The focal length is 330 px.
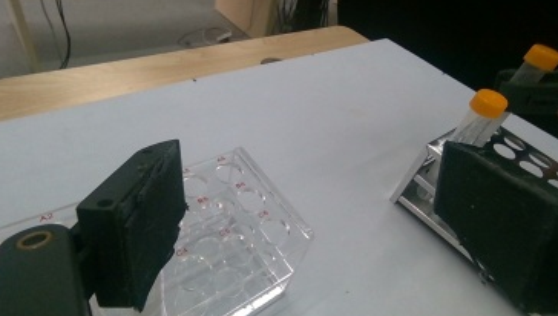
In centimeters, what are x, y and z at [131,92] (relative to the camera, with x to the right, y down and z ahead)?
(-17.4, -7.7, 38.7)

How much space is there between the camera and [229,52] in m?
0.505

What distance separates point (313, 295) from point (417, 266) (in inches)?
3.78

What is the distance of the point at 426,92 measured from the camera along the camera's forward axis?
492 mm

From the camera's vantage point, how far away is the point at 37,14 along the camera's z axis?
166.6 centimetres

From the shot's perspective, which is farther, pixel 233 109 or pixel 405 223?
pixel 233 109

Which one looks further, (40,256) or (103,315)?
(103,315)

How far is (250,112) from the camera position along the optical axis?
0.373 m

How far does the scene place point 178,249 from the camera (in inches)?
6.48

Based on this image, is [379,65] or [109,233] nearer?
[109,233]

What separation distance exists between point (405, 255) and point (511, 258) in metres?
0.218

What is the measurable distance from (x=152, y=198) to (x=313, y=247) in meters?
0.206

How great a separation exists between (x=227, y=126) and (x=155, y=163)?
26.9 cm

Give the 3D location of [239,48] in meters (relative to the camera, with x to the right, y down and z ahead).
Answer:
(-0.062, -0.173, 0.522)

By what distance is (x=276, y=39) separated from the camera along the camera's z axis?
57.2 centimetres

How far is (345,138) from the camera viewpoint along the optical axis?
1.225ft

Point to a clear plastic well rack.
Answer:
(242, 240)

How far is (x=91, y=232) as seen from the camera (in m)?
0.065
